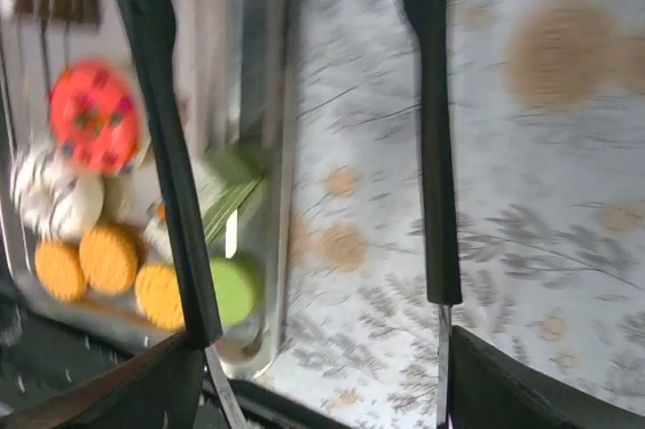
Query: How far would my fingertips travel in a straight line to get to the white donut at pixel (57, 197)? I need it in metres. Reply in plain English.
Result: From the fingertips, the distance to the white donut at pixel (57, 197) comes to 0.25 m.
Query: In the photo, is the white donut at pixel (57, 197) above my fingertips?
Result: Yes.
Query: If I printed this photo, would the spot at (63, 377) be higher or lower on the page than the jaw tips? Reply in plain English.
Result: The spot at (63, 377) is lower in the photo.
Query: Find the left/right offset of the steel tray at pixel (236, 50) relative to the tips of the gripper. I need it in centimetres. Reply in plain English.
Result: The left-right offset of the steel tray at pixel (236, 50) with respect to the end effector is 5 cm to the left.
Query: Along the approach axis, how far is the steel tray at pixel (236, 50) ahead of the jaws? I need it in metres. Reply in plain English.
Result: The approach-axis offset between the TCP and the steel tray at pixel (236, 50) is 0.19 m.
